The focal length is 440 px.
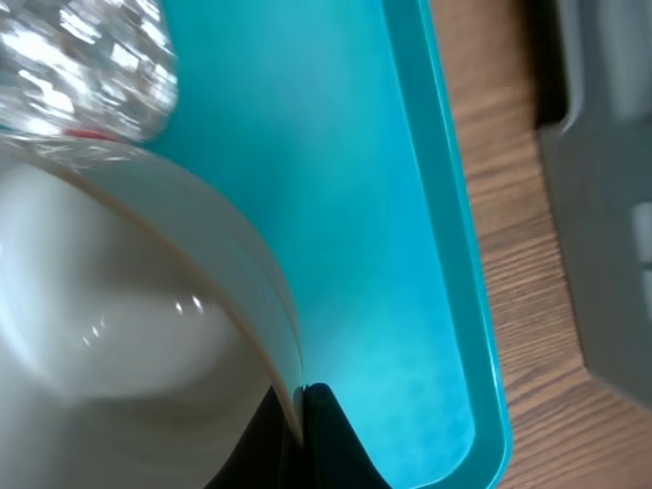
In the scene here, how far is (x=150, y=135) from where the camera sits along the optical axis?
20.6 cm

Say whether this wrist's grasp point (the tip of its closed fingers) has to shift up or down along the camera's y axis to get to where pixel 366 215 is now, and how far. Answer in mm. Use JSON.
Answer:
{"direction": "up", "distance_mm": 50}

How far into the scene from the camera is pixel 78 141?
0.189 meters

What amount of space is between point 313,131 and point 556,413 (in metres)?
0.231

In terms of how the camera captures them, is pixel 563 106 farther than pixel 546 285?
No

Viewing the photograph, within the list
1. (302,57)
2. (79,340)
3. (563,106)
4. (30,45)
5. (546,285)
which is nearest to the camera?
(79,340)

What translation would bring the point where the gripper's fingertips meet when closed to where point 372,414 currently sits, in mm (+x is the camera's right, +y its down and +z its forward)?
(34, 68, 171)

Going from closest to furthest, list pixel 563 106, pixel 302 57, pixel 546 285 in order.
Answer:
pixel 302 57, pixel 563 106, pixel 546 285

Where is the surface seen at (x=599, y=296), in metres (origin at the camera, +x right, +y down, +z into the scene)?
(0.147, 0.028, 0.245)

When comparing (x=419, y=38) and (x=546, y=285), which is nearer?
(x=419, y=38)

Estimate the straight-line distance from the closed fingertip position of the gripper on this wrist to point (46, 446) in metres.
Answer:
0.083

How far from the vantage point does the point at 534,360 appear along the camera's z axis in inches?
10.77

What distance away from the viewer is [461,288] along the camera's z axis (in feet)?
0.812

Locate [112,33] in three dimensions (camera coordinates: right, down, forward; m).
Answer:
(-0.092, -0.091, 0.184)

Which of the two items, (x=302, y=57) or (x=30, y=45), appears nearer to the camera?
(x=30, y=45)

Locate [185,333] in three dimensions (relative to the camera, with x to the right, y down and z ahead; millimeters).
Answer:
(-45, 28, 138)

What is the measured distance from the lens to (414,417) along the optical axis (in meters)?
0.269

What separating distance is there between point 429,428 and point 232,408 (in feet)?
0.593

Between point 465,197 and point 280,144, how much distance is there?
0.098 m

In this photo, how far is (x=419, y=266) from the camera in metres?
0.249

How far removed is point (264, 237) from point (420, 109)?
103 mm

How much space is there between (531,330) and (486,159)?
0.107m

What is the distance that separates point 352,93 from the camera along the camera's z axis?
8.80 inches

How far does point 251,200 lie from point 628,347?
0.211 m

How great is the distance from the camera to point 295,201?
232 mm

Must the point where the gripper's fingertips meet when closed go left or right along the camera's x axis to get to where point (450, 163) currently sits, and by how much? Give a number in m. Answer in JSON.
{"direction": "right", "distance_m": 0.068}

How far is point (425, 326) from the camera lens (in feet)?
0.844
